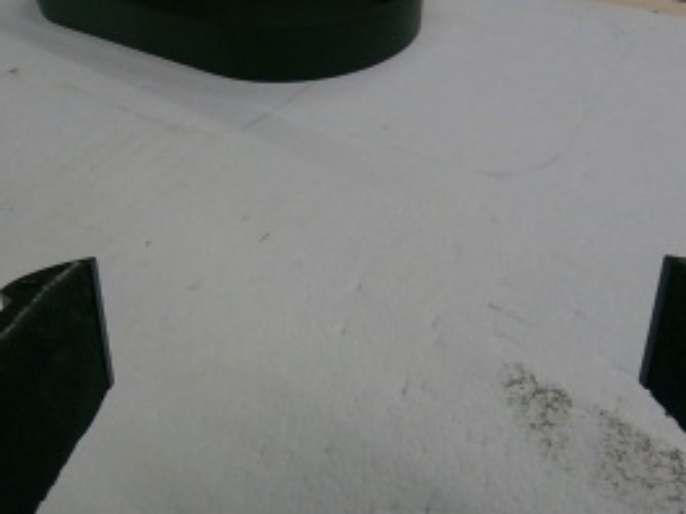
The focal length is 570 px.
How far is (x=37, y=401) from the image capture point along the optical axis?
0.068m

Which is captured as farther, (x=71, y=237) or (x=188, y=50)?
(x=188, y=50)

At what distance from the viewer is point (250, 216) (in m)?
0.220

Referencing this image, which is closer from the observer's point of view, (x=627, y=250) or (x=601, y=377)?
(x=601, y=377)

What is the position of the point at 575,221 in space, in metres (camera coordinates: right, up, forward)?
(0.086, 0.013, 0.215)

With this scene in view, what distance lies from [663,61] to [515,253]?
182mm

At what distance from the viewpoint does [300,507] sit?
13.9 cm

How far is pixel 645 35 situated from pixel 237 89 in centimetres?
23.4

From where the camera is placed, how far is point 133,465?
14.7cm

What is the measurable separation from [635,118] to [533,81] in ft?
0.172

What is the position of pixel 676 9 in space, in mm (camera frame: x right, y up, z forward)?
(206, 154, 359)

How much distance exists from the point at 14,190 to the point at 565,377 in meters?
0.226

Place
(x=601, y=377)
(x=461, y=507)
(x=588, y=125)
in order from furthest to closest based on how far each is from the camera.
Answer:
(x=588, y=125) → (x=601, y=377) → (x=461, y=507)

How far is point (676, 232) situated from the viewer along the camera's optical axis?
0.689 feet

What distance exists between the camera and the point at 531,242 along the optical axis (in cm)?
20.7

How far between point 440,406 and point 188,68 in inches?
9.48

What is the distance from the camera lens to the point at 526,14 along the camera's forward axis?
1.172ft

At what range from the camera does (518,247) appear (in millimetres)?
205

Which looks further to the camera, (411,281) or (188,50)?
(188,50)

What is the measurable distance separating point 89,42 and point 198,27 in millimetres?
98

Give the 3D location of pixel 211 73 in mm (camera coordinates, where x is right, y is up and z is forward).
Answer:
(-73, 101, 307)

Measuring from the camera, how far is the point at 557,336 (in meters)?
0.177

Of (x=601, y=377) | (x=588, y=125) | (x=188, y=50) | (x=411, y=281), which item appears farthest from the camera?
(x=188, y=50)
